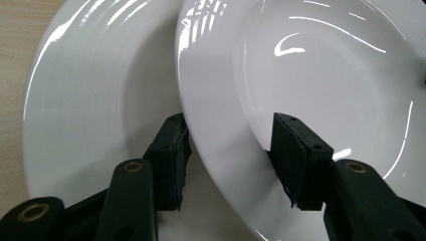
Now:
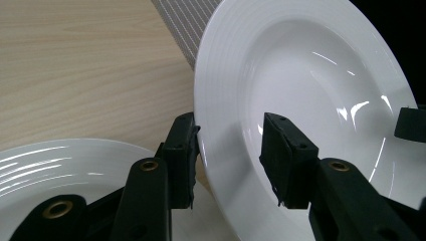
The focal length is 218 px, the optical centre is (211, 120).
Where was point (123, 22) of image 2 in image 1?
out of view
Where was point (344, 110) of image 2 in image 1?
out of view
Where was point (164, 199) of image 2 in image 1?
on the gripper
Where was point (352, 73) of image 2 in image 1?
out of view
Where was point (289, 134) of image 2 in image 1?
on the gripper
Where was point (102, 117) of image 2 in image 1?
out of view
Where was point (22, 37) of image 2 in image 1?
out of view
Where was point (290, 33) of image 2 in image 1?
out of view
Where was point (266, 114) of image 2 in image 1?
moved
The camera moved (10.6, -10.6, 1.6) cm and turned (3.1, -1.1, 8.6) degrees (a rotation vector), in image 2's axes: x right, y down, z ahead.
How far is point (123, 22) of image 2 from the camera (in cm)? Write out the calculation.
Match in image 1: out of view, so can't triangulate
Depth: about 26.6 cm
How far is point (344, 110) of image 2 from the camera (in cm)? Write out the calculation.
Match in image 1: out of view, so can't triangulate
Depth: about 18.9 cm
